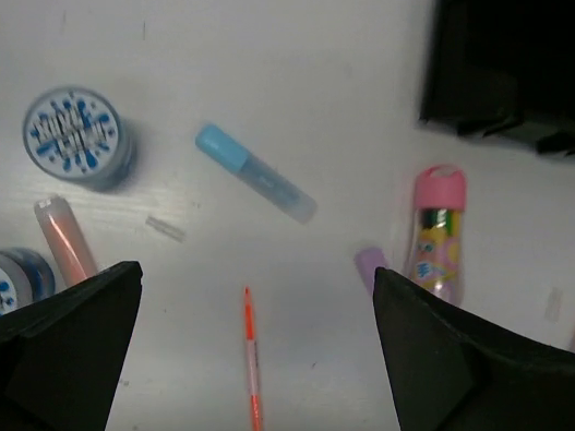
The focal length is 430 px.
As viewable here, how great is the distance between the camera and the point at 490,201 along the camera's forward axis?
16.72 inches

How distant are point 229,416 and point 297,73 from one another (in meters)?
0.307

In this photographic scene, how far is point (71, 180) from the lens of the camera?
0.938 feet

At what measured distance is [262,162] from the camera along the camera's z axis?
1.207ft

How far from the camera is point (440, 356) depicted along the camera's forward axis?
0.090 metres

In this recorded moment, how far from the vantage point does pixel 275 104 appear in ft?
1.253

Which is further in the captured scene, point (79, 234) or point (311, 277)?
point (311, 277)

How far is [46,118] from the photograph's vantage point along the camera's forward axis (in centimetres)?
27.8

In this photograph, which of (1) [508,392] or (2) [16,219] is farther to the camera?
(2) [16,219]

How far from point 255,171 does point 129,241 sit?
12.0 cm

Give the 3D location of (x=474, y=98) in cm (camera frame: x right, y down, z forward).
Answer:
(15.6, -9.8, 36.6)

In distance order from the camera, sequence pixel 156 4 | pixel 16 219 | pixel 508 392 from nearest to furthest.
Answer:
1. pixel 508 392
2. pixel 16 219
3. pixel 156 4

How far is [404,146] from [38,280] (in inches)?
12.93

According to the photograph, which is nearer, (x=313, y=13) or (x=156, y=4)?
(x=156, y=4)

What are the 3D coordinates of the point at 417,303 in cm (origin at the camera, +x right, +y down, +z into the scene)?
(3.2, 2.2, 10.6)

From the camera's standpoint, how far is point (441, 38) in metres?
0.385

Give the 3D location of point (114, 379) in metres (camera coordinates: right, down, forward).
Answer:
(-0.052, 0.049, 0.125)

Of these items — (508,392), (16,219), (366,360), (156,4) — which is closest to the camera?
(508,392)

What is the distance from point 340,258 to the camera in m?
0.390

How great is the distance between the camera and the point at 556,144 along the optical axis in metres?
0.405

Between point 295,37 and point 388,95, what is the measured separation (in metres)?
0.101

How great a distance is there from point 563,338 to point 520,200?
14.8 cm

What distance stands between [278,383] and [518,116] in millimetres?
297
